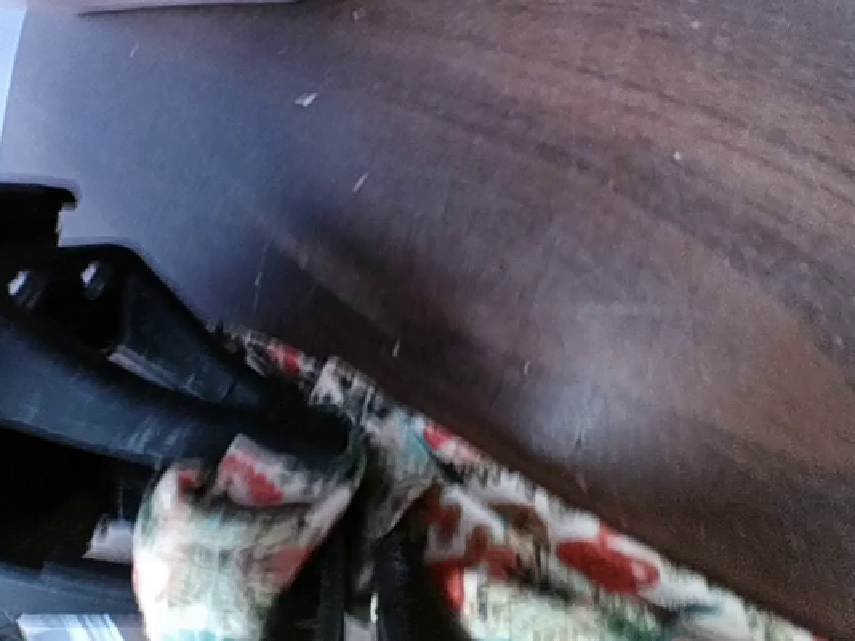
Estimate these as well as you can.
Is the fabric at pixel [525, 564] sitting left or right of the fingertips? Right
